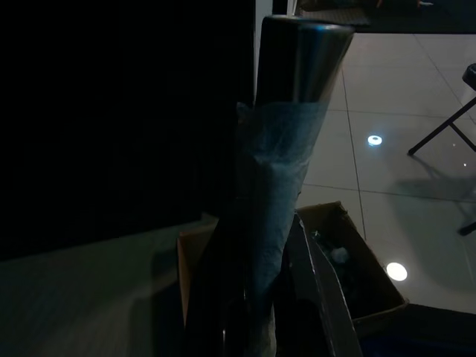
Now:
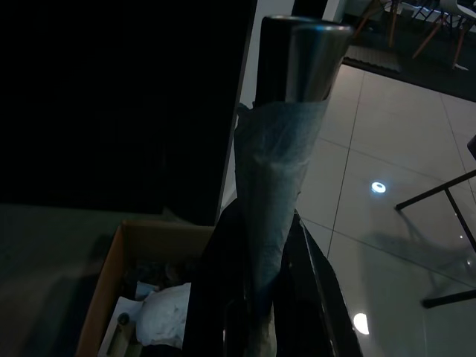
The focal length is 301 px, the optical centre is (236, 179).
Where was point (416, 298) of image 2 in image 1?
[452, 229]
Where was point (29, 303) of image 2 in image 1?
[114, 330]
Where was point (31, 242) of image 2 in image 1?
[95, 277]
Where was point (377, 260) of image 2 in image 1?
[407, 205]
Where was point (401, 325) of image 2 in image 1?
[446, 256]
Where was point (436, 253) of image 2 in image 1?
[457, 185]
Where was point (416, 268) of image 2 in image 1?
[443, 203]
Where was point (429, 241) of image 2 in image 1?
[447, 175]
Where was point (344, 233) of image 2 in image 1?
[370, 190]
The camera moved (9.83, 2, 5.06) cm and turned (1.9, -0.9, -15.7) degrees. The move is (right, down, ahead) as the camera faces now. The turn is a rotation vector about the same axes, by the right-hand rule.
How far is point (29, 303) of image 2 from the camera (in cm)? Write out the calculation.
Same point in image 1: (114, 330)
Lens distortion: small
Corrected for the turn = (114, 330) rotated by (-1.9, 0.9, 15.7) degrees = (80, 303)
Disparity in x = 80 − 29 = 51 px
Pixels from centre = 80 − 236 = -156 px
Depth = (focal length × move right − pixels from centre × move ahead) / disparity = (301 × 9.83 − (-156) × 5.06) / 51 = (2958.83 − (-789.36)) / 51 = 3748.19 / 51 = 73.5 cm
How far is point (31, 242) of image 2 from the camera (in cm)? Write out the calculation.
Same point in image 1: (95, 277)
Lens distortion: small
Corrected for the turn = (95, 277) rotated by (-1.9, 0.9, 15.7) degrees = (77, 246)
Disparity in x = 77 − 31 = 46 px
Pixels from centre = 77 − 236 = -159 px
Depth = (focal length × move right − pixels from centre × move ahead) / disparity = (301 × 9.83 − (-159) × 5.06) / 46 = (2958.83 − (-804.54)) / 46 = 3763.37 / 46 = 81.8 cm
